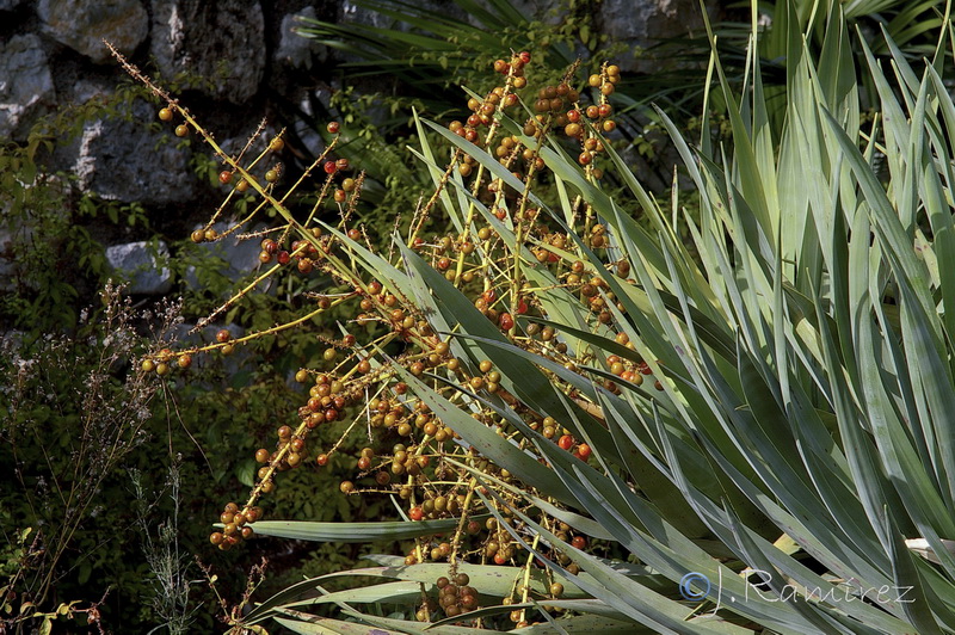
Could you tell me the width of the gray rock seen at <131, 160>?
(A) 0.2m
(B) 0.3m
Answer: A
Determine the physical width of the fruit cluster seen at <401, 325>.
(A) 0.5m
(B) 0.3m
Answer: A
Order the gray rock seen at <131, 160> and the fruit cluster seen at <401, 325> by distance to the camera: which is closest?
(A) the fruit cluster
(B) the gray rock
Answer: A
